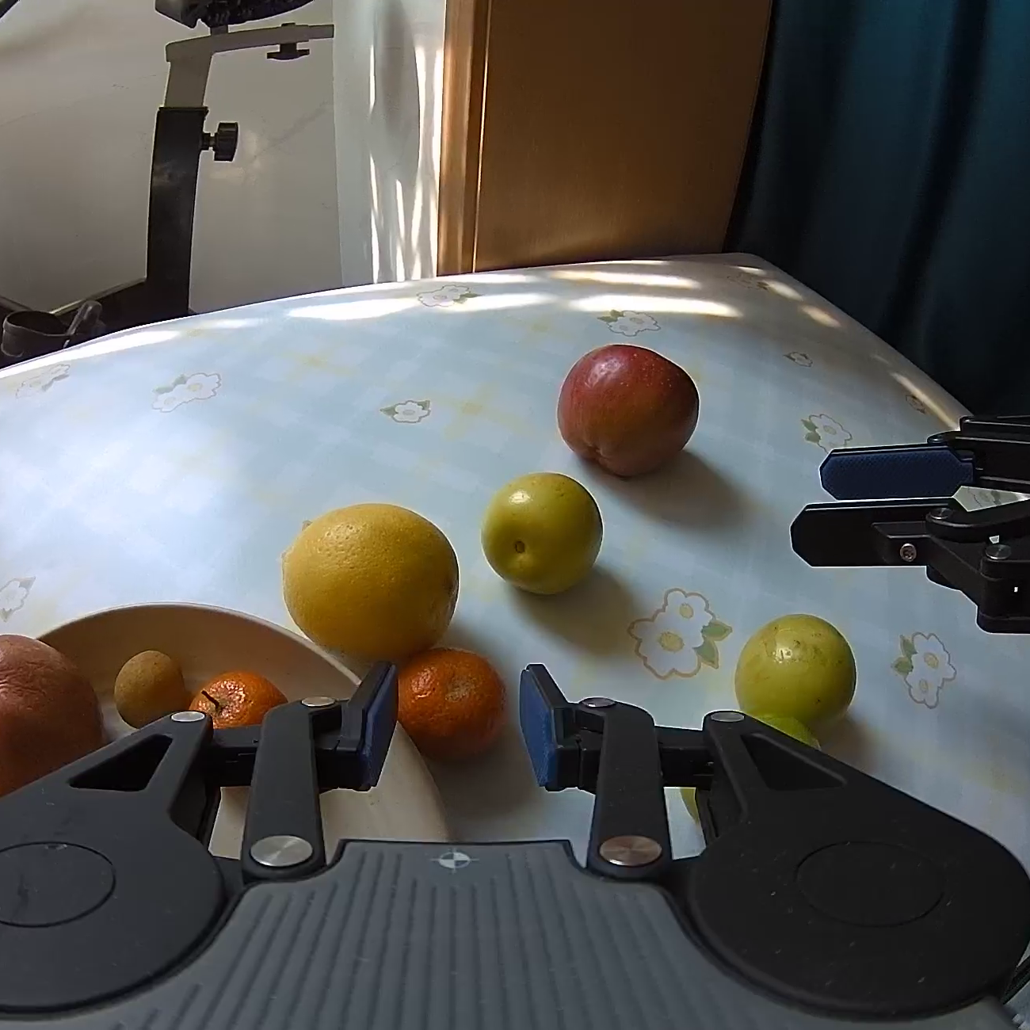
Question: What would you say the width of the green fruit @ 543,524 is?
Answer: 45mm

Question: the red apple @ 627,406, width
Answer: 65mm

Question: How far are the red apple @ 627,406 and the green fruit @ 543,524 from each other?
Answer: 82mm

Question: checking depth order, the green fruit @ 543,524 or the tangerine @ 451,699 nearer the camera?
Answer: the tangerine

